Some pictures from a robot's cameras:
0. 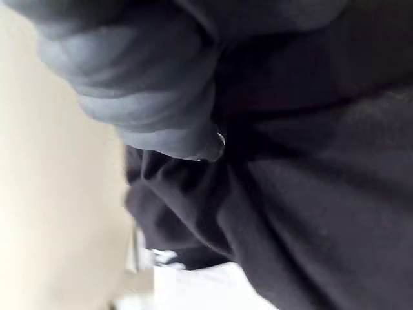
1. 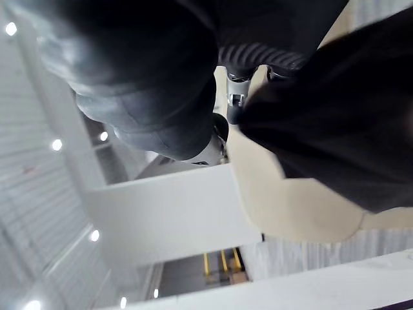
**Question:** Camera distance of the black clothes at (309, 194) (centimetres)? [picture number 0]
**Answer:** 10.5 cm

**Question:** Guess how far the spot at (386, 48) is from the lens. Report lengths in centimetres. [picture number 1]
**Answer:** 11.2 cm

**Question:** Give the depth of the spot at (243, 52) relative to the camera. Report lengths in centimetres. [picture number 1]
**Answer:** 7.5 cm

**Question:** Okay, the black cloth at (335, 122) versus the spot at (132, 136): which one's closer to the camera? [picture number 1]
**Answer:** The spot at (132, 136)

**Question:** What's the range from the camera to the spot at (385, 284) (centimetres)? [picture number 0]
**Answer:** 9.0 cm

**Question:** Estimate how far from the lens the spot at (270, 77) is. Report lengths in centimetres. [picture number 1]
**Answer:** 13.8 cm

